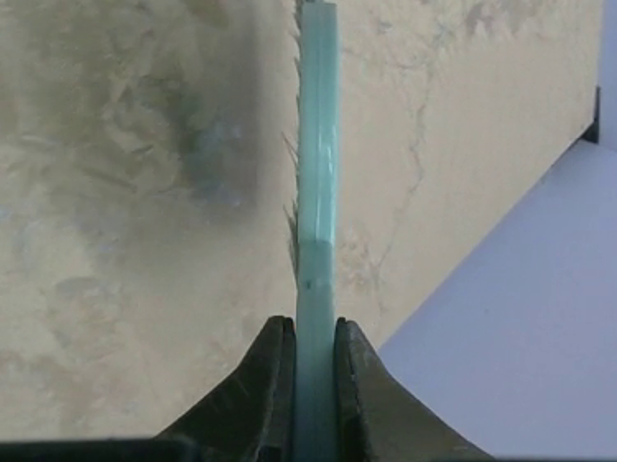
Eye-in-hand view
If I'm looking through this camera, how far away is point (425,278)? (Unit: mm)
Roughly 459 mm
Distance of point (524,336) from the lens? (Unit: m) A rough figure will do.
Roughly 0.48 m
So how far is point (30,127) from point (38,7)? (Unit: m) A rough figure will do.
Roughly 0.04 m
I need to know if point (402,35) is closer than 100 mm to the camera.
No
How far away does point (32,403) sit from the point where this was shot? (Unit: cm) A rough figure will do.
Roughly 26 cm
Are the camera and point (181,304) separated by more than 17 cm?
Yes
